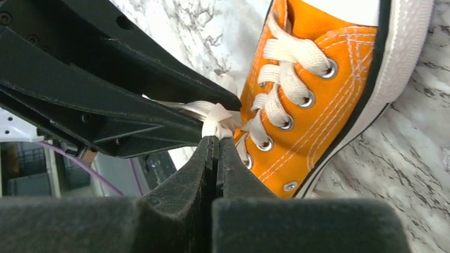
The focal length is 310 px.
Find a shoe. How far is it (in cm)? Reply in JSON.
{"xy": [349, 13], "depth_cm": 12.0}
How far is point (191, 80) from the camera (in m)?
0.17
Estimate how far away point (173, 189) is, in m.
0.08
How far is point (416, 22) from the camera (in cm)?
12.0
